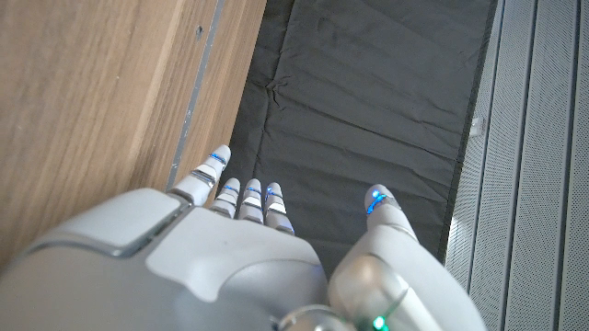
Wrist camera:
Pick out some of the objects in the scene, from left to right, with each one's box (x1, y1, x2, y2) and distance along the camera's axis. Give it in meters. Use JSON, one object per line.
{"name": "wooden panel", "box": [176, 0, 266, 182], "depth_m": 0.345}
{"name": "grey perforated metal panel", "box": [445, 1, 503, 290], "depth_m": 1.338}
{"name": "grey perforated metal panel", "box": [470, 0, 536, 330], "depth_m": 1.175}

